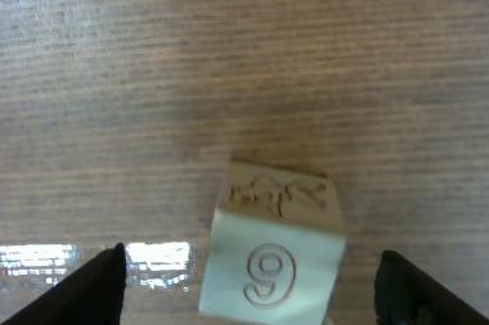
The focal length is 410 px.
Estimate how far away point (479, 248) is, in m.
0.122
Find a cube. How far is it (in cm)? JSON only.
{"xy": [277, 222], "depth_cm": 9.0}
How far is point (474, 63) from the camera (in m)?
0.105
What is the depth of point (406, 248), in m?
0.124
